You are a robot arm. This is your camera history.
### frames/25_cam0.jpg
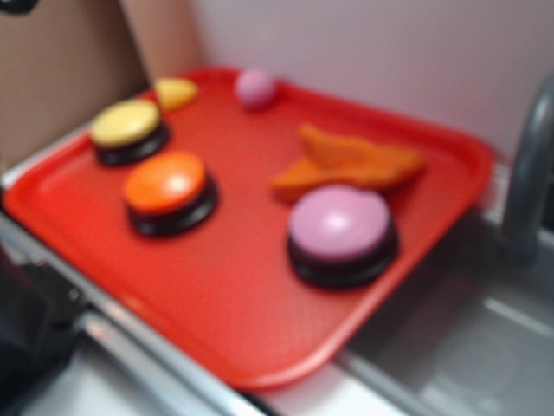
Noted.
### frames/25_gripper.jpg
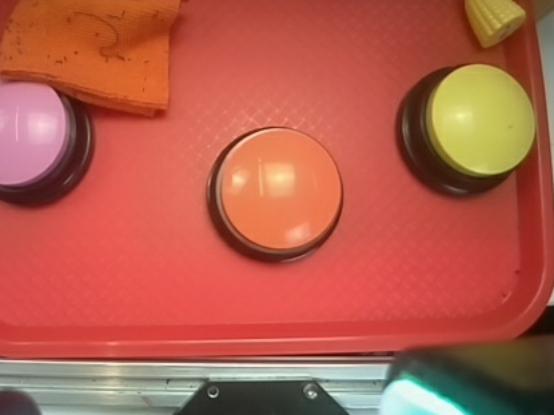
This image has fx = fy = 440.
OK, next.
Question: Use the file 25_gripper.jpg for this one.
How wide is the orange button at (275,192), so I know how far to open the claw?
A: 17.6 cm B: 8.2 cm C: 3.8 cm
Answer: B

